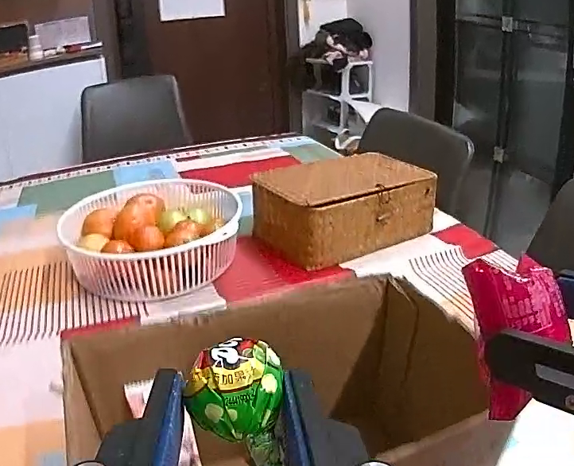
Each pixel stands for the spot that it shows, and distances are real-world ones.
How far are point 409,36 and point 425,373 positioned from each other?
193.3 centimetres

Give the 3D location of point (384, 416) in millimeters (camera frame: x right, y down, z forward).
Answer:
(83, 148, 377)

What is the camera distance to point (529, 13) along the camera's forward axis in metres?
1.438

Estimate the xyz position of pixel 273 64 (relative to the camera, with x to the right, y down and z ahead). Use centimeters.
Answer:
(-6.0, -90.2, 252.2)

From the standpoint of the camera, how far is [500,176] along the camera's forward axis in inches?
70.67

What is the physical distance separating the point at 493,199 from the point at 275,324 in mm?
1761

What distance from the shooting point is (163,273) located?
56.3 centimetres

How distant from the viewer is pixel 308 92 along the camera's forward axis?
238.4 centimetres

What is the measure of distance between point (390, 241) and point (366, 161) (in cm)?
15.6

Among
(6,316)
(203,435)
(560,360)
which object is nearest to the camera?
(560,360)

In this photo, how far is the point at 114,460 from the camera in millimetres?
84

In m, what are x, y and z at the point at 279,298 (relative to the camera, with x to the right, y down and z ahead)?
(-0.005, 0.043, 0.319)

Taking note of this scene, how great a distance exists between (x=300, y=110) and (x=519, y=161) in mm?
1205

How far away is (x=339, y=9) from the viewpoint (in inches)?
92.95

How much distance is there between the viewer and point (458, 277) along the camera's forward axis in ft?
2.050

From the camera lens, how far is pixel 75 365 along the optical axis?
273mm

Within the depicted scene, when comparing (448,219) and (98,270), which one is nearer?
(98,270)

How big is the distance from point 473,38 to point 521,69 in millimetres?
287

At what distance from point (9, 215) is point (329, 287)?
30.67 inches

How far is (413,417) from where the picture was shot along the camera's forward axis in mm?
340

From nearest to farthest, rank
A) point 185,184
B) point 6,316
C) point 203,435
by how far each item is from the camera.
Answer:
point 203,435, point 6,316, point 185,184

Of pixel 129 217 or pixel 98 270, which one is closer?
pixel 98 270

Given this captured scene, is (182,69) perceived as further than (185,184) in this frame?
Yes
